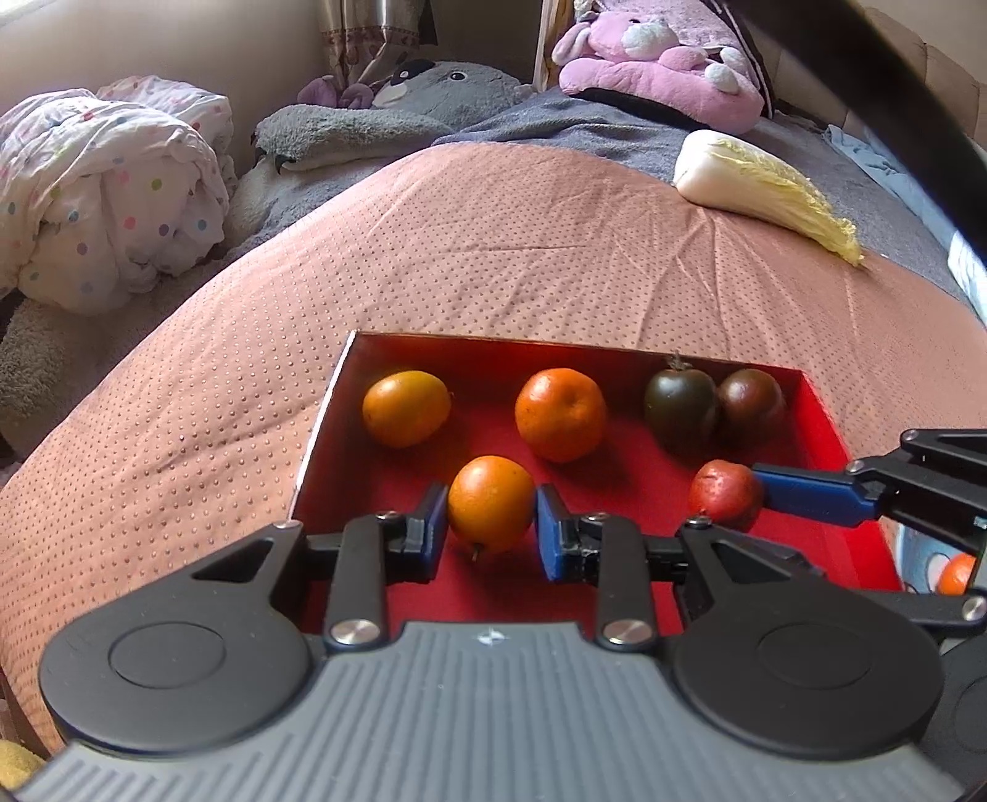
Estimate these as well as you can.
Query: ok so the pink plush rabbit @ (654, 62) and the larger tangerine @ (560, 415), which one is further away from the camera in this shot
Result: pink plush rabbit
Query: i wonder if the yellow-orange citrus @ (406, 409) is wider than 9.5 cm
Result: No.
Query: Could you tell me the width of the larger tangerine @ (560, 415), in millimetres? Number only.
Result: 39
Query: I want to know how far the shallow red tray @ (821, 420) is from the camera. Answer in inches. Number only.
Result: 8
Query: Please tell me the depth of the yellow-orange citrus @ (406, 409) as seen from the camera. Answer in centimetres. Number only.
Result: 19
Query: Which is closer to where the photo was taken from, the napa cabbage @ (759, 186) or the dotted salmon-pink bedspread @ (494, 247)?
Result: dotted salmon-pink bedspread
